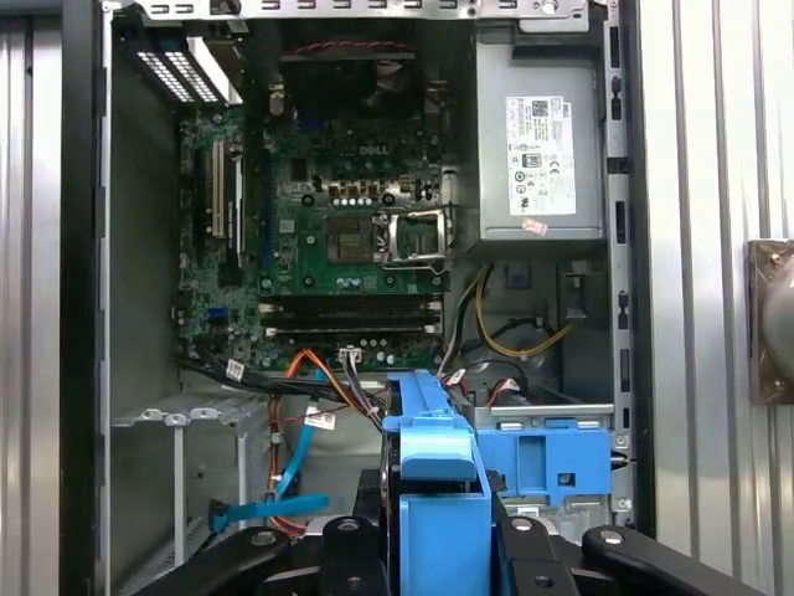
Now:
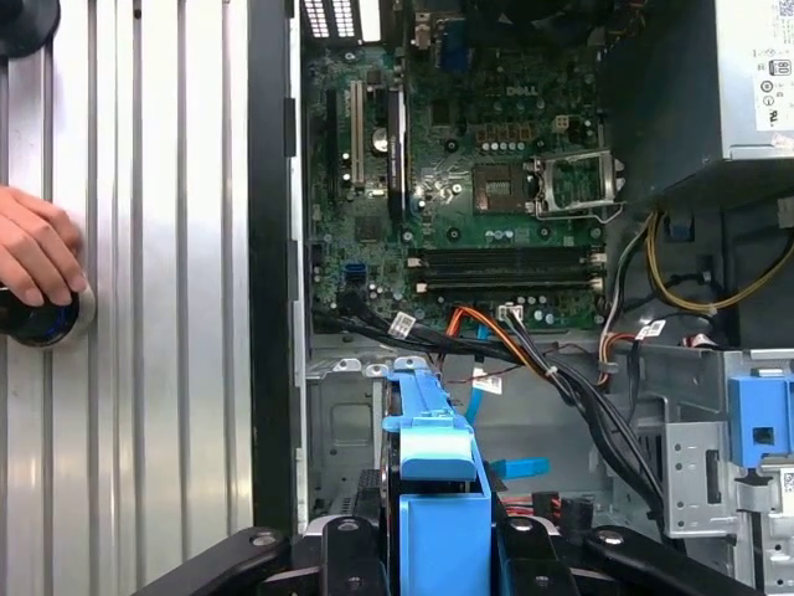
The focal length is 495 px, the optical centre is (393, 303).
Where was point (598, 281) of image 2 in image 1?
[430, 327]
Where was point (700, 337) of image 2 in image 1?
[507, 382]
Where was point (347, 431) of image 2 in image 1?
[211, 457]
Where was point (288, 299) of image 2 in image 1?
[95, 360]
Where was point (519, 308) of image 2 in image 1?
[357, 351]
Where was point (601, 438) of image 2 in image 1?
hidden
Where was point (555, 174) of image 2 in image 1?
[400, 227]
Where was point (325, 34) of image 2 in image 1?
[189, 98]
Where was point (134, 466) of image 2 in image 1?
[21, 487]
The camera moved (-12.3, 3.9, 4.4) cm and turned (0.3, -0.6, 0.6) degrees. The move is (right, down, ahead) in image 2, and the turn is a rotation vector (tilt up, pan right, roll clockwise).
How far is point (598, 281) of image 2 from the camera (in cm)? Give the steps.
Same point in image 1: (430, 327)
Lens distortion: small
With the camera's turn undone = (430, 327) rotated by (-0.3, 0.6, -0.6) degrees = (435, 329)
Disparity in x = 435 - 598 = -163 px
Pixels from centre = 435 - 393 = 42 px
Depth = (focal length * move right - pixels from centre * move ahead) / disparity = (495 * (-12.3) - 42 * 4.4) / (-163) = (-6088.5 - 184.8) / (-163) = -6273.3 / (-163) = 38.5 cm
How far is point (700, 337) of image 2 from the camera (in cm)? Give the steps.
Same point in image 1: (507, 382)
Lens distortion: small
With the camera's turn undone = (507, 382) rotated by (-0.3, 0.6, -0.6) degrees = (513, 384)
Disparity in x = 513 - 700 = -187 px
Pixels from centre = 513 - 393 = 120 px
Depth = (focal length * move right - pixels from centre * move ahead) / disparity = (495 * (-12.3) - 120 * 4.4) / (-187) = (-6088.5 - 528) / (-187) = -6616.5 / (-187) = 35.4 cm
